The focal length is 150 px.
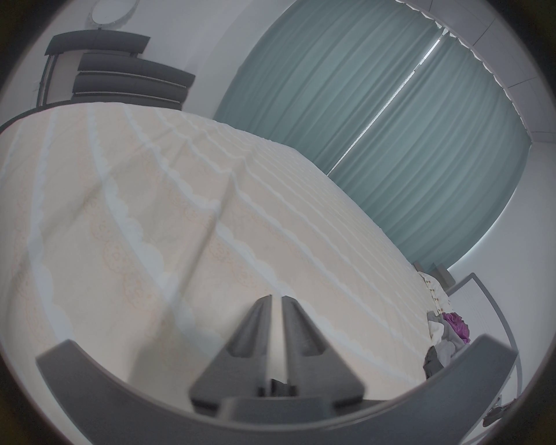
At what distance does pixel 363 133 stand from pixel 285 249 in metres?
1.502

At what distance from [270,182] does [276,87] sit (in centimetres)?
181.7

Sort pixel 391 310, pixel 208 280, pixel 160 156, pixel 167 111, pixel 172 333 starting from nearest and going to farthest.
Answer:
pixel 172 333 < pixel 208 280 < pixel 160 156 < pixel 391 310 < pixel 167 111

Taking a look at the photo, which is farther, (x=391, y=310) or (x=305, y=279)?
(x=391, y=310)

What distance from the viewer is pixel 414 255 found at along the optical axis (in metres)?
1.227

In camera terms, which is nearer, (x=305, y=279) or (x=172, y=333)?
(x=172, y=333)

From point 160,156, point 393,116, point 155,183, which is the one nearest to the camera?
point 155,183

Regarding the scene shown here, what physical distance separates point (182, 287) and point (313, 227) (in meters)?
0.234

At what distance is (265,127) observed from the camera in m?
1.569

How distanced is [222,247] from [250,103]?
211.4 cm

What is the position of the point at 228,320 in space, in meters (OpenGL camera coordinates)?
(-0.034, -0.068, -0.090)

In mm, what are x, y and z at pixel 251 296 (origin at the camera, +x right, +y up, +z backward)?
(-21, -60, -114)

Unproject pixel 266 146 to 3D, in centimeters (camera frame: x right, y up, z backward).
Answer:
(-4.4, 31.4, -57.9)

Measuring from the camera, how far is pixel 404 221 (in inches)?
46.56

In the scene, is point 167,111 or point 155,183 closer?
point 155,183

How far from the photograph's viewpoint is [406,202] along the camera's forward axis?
3.722ft

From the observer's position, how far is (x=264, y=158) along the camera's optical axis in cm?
41.3

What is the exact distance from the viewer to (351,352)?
0.122 m

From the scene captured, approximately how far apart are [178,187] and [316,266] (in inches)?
7.80

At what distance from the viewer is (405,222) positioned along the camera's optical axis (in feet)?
3.874

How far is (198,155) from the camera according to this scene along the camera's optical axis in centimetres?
21.9

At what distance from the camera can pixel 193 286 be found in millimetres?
92

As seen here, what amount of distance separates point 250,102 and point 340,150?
1282 mm
